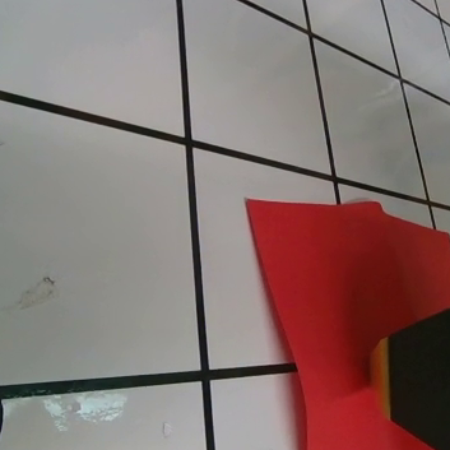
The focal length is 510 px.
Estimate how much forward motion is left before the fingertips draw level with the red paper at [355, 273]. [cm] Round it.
16 cm or so.
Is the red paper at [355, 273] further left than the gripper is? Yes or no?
No.
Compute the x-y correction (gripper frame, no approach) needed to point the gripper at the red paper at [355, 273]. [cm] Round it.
Shift 6 cm to the right and 8 cm down.
